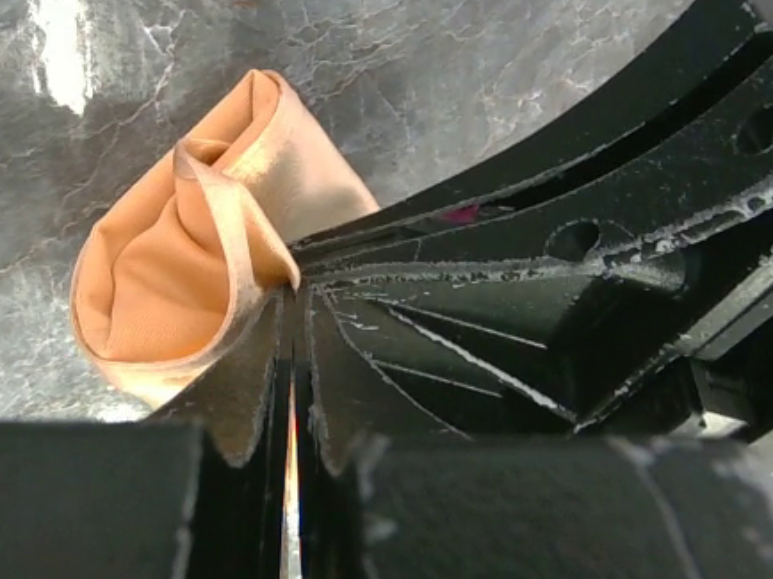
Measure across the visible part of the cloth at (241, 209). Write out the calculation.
Actual span ≈ 7.2 cm
Edges: (91, 355), (323, 130)
Span in the image = √((323 - 91)² + (355 - 130)²) = 323 px
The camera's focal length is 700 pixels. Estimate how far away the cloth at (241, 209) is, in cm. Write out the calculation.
Distance = focal length · actual span / span in the image = 700 · 7.2 / 323 = 15.6 cm
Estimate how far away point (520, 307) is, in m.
0.146
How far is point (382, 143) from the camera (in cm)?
20.0
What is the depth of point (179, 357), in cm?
15.4
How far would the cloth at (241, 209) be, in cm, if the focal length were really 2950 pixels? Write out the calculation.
Distance = focal length · actual span / span in the image = 2950 · 7.2 / 323 = 65.8 cm
